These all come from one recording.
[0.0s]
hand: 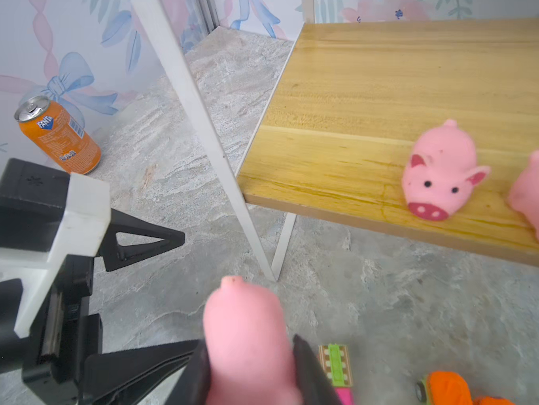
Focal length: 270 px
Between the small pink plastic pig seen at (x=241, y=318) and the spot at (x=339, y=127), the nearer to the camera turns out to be the small pink plastic pig seen at (x=241, y=318).
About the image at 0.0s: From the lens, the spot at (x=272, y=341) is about 8 cm away.
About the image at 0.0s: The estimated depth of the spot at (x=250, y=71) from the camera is 53 cm.
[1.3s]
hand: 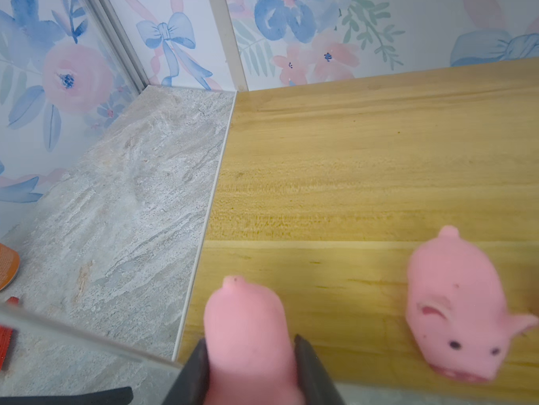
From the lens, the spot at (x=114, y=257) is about 35 cm away.
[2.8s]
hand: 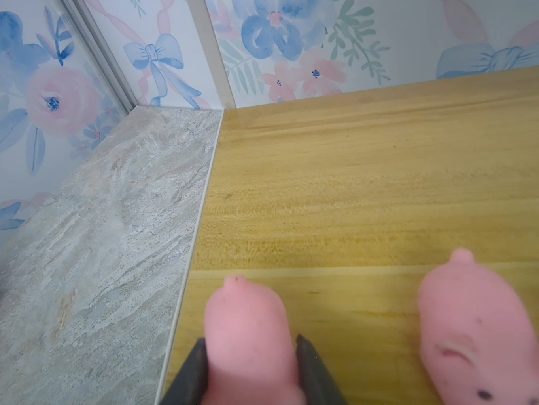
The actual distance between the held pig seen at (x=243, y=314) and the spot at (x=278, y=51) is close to 45 cm.
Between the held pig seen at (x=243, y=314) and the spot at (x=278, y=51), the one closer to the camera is the held pig seen at (x=243, y=314).
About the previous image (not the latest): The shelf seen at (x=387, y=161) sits 17 cm from the camera.
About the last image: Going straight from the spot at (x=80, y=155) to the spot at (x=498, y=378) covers 69 cm.
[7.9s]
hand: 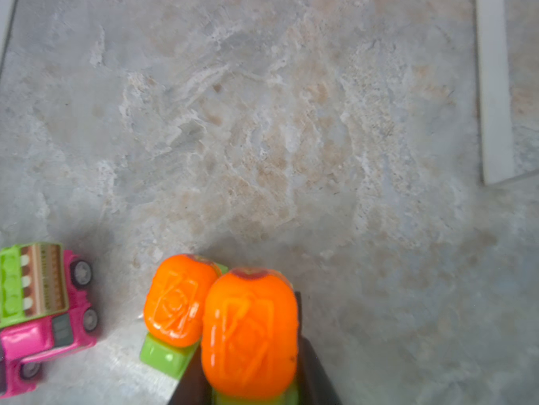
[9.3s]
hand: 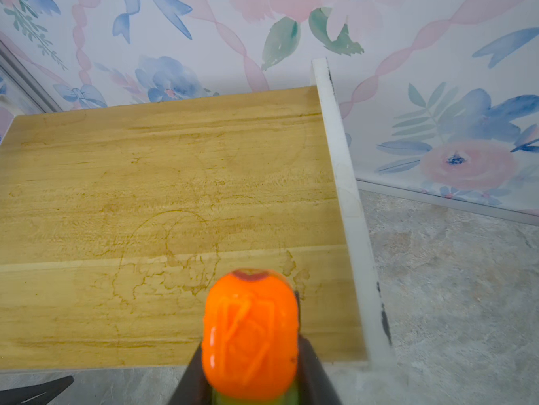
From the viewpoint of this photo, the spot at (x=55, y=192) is 20 cm away.
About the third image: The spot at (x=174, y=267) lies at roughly 33 cm from the camera.
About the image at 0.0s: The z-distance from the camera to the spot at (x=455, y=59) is 21 cm.
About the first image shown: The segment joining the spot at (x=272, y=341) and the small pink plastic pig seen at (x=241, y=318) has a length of 1 cm.
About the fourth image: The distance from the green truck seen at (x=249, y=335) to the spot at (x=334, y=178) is 9 cm.
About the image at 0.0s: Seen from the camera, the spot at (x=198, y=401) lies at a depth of 7 cm.
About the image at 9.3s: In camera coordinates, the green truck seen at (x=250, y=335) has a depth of 7 cm.
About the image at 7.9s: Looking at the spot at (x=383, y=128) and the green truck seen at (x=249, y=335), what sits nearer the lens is the green truck seen at (x=249, y=335).
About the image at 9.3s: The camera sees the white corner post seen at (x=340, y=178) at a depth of 16 cm.
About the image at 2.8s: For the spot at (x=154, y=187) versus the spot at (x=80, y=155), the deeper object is the spot at (x=80, y=155).
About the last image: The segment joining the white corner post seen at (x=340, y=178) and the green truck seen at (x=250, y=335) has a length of 12 cm.
